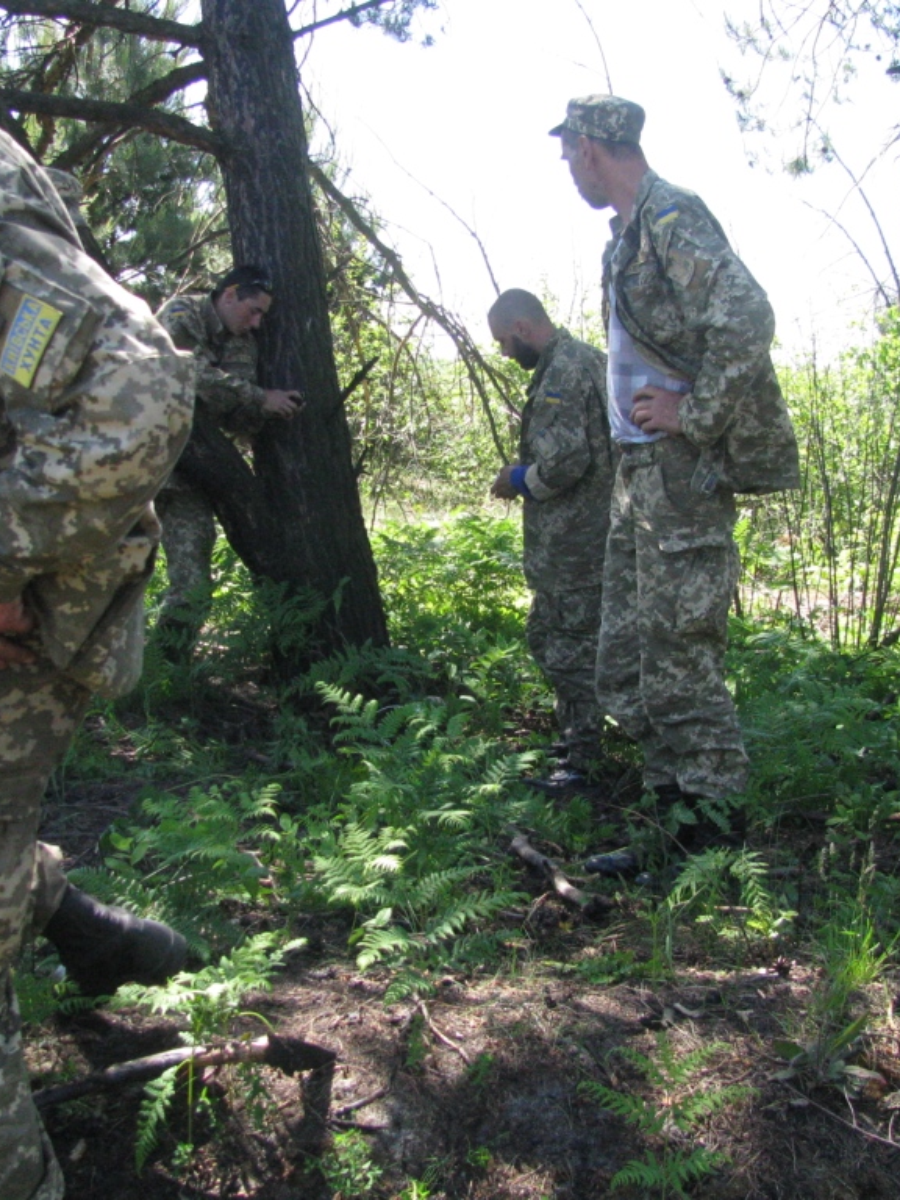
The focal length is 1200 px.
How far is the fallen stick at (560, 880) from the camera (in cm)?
365.8
